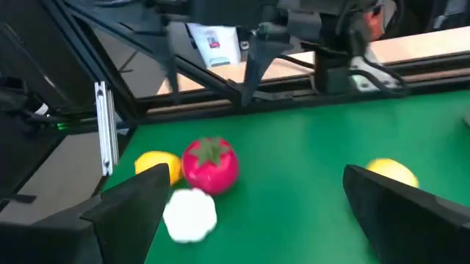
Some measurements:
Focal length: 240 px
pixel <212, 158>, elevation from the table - 6.1 centimetres
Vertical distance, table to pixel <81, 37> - 17.3 centimetres
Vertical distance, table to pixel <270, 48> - 16.0 centimetres
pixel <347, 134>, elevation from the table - 0.0 centimetres
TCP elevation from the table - 16.8 centimetres
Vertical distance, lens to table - 25.7 centimetres
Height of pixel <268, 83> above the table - 2.1 centimetres
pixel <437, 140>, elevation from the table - 0.0 centimetres
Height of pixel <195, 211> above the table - 4.5 centimetres
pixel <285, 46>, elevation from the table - 15.8 centimetres
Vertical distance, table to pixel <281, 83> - 2.0 centimetres
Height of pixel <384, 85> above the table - 2.0 centimetres
